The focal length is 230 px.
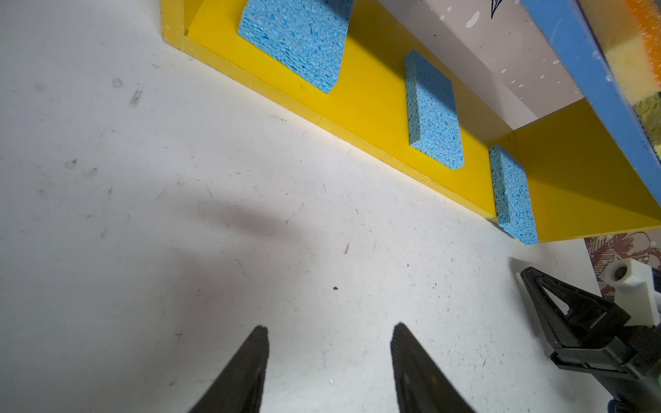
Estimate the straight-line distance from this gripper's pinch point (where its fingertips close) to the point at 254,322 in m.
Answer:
0.06

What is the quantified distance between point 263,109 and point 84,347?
0.15 metres

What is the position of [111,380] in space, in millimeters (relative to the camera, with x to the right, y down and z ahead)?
(-92, 71, 98)

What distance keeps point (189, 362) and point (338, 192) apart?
0.13 metres

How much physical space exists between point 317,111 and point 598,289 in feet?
2.31

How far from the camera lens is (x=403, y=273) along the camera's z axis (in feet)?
0.67

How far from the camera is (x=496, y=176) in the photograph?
0.32 metres

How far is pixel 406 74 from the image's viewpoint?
10.60 inches

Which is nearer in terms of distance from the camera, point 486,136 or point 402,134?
point 402,134

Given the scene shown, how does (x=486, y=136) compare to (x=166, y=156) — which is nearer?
(x=166, y=156)

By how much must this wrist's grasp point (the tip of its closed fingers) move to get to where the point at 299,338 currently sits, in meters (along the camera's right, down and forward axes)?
(-0.018, 0.028, 0.048)

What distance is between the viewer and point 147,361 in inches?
4.13

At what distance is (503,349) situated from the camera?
25.3cm

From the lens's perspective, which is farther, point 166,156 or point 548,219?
point 548,219

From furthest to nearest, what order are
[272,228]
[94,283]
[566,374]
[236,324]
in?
[566,374]
[272,228]
[236,324]
[94,283]

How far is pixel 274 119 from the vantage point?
175mm

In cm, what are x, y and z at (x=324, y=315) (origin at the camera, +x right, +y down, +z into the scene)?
(-0.3, 7.1, 15.5)

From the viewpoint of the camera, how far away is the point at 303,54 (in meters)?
0.17

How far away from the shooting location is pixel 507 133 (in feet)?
1.34

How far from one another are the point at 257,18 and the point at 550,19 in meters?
0.16

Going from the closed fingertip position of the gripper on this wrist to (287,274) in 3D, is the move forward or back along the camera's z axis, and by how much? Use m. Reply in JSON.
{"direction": "forward", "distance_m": 0.054}

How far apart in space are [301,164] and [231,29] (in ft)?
0.32

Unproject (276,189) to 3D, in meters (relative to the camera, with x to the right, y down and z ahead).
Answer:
(-0.036, -0.008, 0.161)

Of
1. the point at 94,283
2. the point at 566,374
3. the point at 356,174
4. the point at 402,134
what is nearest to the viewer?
the point at 94,283

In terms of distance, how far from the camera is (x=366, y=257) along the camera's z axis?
0.19m

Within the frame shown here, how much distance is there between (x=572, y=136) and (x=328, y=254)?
44.1 centimetres

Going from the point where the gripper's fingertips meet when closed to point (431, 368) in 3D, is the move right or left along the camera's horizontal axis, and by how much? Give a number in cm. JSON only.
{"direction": "right", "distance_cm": 3.1}
